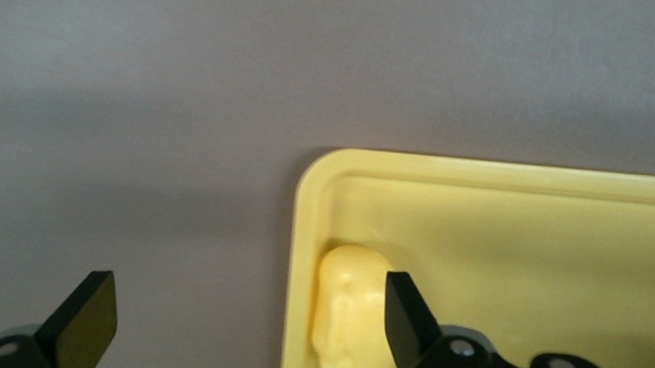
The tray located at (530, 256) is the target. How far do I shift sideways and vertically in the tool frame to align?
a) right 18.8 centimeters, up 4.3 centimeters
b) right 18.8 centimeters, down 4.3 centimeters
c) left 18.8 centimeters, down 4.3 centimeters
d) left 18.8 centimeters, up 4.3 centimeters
b
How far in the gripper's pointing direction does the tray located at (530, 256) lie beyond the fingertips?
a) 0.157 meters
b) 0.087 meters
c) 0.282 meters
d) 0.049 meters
a
